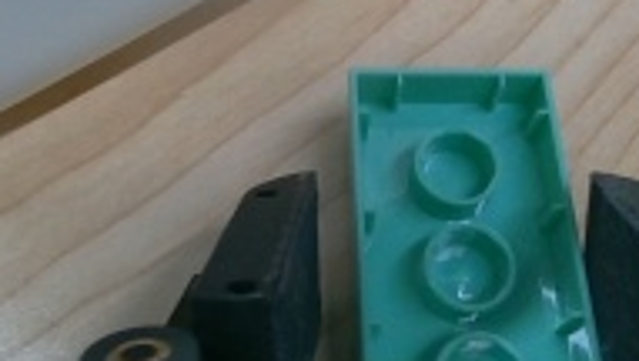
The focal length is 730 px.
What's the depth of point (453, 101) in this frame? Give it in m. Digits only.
0.098

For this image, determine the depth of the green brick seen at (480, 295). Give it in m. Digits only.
0.085

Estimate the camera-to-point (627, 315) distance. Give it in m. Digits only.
0.082

